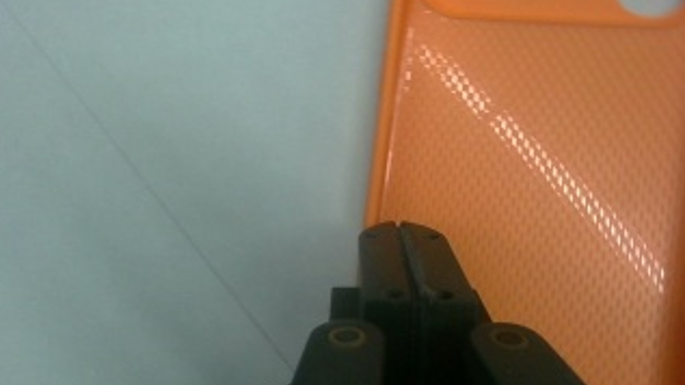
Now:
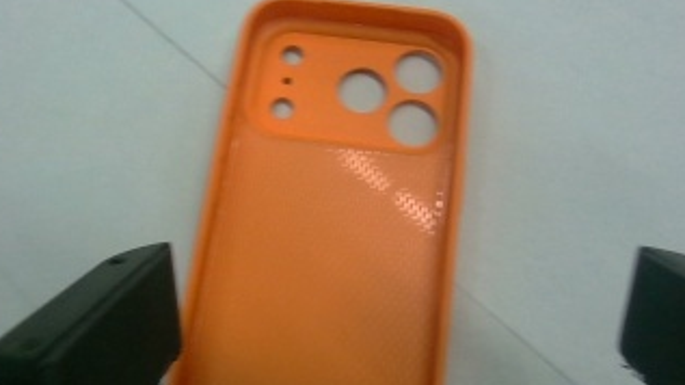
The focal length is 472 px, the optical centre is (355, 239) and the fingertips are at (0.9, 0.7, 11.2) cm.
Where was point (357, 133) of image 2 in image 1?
[573, 5]
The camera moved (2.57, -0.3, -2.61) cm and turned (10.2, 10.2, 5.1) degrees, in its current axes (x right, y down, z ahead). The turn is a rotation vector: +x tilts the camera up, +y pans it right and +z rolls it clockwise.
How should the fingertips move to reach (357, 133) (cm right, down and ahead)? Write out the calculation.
Match in image 1: (573, 5)
Lens distortion: small
Without the rotation = (573, 5) rotated by (-10.2, -10.2, -5.1) degrees = (452, 100)
Parallax in x = 452 - 357 = 95 px
Pixels from centre = 452 - 355 = 97 px
Depth = (focal length · move right - pixels from centre · move ahead) / parallax = (472 · 2.57 - 97 · (-2.61)) / 95 = (1213.04 - (-253.17)) / 95 = 1466.21 / 95 = 15.4 cm
Right of the camera = (x - centre x) · depth / focal length = (357 - 355) · 15.4 / 472 = 0.1 cm
Down from the camera = (y - centre y) · depth / focal length = (133 - 239) · 15.4 / 472 = -3.5 cm
From the fingertips = (right, down, depth) - fingertips = (0.1, -3.5, 15.4) - (0.9, 0.7, 11.2) = (-0.8, -4.2, 4.2) cm
Would the fingertips close on that exact spot? no
